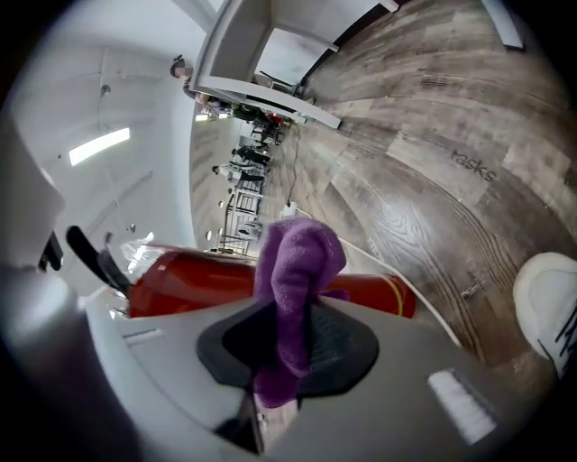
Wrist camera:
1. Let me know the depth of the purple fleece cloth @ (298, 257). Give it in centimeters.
9.0
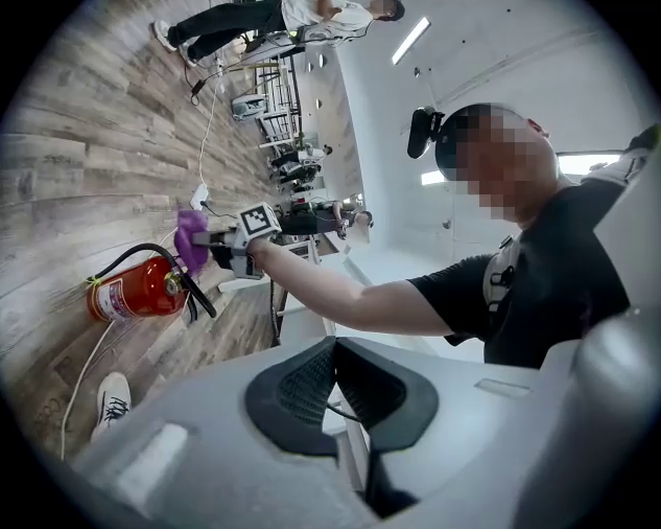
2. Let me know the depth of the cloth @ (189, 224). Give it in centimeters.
27.4
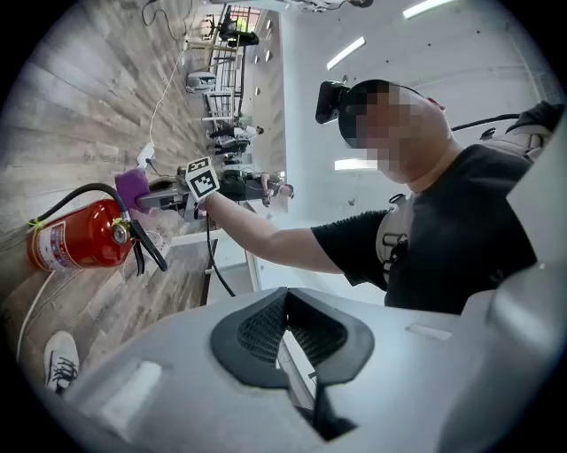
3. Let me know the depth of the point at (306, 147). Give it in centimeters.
365.2
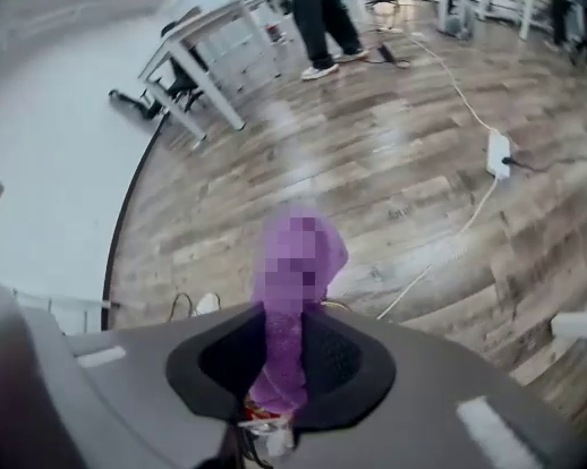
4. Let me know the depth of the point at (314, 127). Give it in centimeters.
78.3
